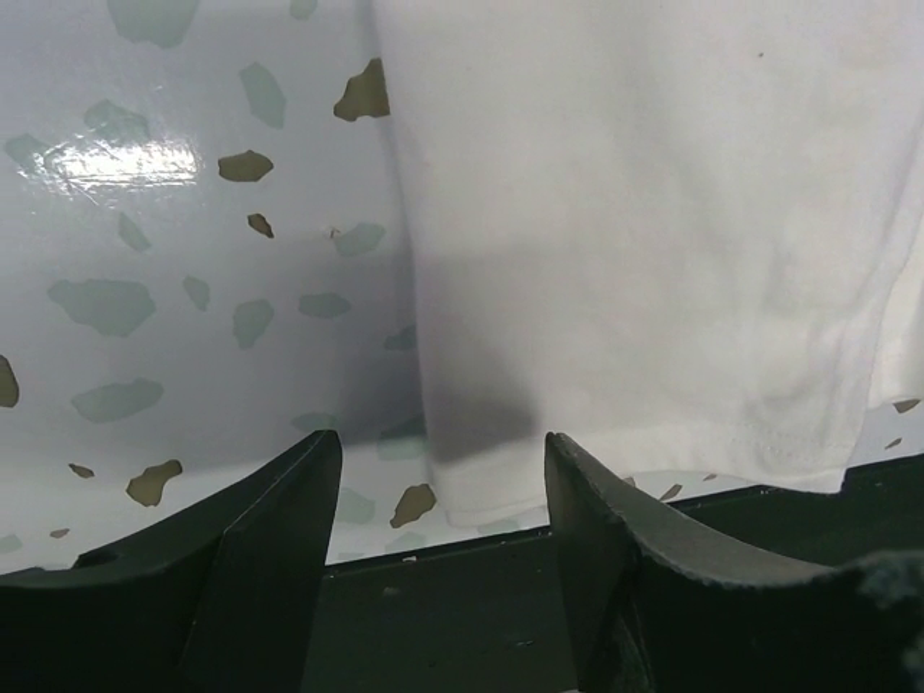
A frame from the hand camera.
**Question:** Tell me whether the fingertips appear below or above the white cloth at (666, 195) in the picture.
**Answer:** below

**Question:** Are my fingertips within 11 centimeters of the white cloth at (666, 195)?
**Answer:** yes

